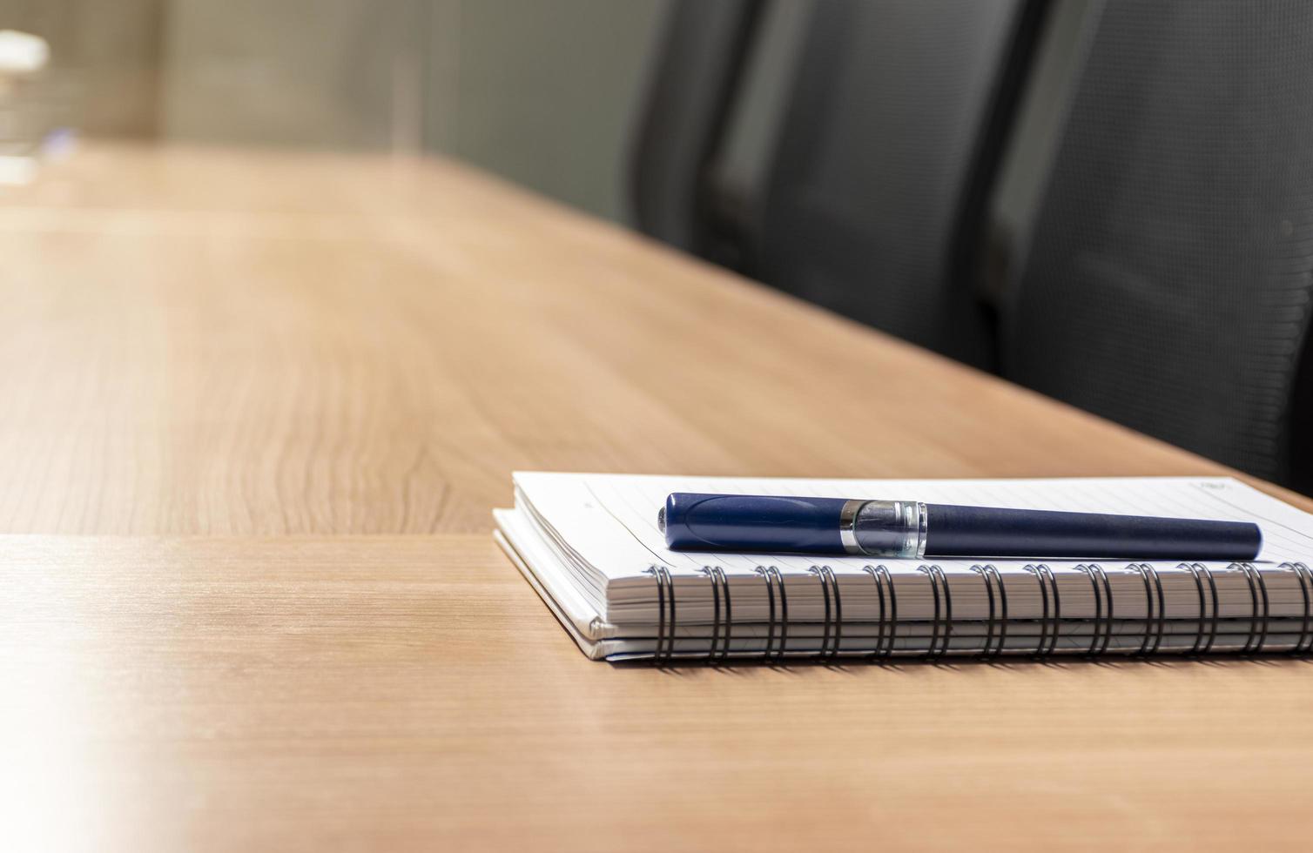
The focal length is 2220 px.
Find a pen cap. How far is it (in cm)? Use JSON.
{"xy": [751, 522], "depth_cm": 49.5}
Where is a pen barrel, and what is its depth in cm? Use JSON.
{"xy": [1083, 535], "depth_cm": 50.9}
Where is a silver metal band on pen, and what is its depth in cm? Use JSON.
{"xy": [884, 527], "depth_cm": 50.1}
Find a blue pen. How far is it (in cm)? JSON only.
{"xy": [935, 529], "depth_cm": 50.3}
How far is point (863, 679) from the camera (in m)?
0.48
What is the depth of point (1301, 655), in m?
0.51
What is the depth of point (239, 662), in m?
0.47
